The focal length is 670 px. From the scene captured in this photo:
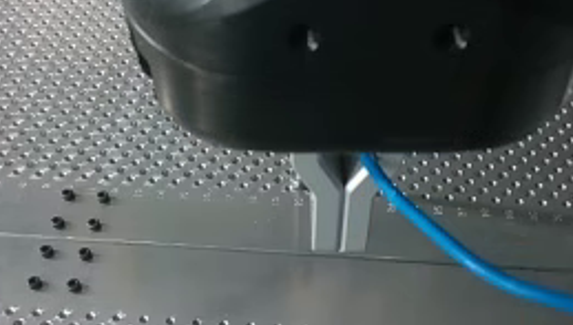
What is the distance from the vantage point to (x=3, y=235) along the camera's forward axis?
0.546 meters

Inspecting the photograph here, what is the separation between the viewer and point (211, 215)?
56.5 cm

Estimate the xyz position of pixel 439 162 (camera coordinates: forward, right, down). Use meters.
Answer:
(0.611, 0.139, 0.000)

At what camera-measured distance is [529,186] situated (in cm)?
59.2

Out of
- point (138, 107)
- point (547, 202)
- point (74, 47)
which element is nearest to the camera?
point (547, 202)

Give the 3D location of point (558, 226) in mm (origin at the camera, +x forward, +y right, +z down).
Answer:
(561, 228, 54)

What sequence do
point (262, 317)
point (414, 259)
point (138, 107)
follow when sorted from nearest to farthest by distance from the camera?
point (262, 317)
point (414, 259)
point (138, 107)

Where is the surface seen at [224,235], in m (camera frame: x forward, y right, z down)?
(0.550, -0.051, 0.060)

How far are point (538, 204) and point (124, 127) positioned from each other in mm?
380

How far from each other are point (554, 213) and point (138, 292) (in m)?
0.351

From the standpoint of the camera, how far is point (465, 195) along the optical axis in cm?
58.4

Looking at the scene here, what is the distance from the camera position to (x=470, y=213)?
57.0 centimetres

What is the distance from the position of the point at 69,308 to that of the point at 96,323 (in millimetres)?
26

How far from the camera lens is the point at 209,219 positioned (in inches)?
22.08

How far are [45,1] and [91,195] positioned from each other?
0.309 meters

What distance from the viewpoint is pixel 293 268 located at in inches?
20.80

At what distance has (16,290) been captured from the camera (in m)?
0.510

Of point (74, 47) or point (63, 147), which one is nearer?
point (63, 147)

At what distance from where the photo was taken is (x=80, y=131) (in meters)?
0.632

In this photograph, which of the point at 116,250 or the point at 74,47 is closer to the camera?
the point at 116,250

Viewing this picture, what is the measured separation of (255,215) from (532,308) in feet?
0.757

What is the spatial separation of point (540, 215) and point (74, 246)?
1.276 feet

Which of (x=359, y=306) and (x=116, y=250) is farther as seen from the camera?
(x=116, y=250)
